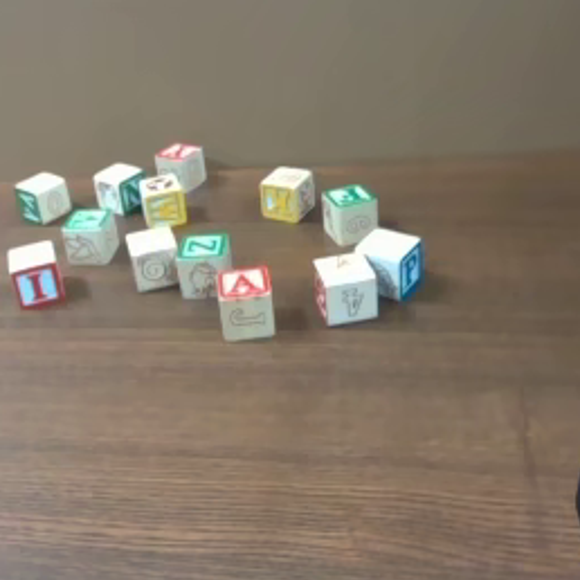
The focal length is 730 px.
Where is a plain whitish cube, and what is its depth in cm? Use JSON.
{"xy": [349, 297], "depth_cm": 41.6}
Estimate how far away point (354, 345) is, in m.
0.408
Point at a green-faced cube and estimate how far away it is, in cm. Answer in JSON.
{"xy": [203, 257], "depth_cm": 45.6}
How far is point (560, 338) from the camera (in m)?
0.392
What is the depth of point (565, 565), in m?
0.274
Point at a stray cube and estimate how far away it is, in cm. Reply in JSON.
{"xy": [394, 250], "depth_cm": 43.6}
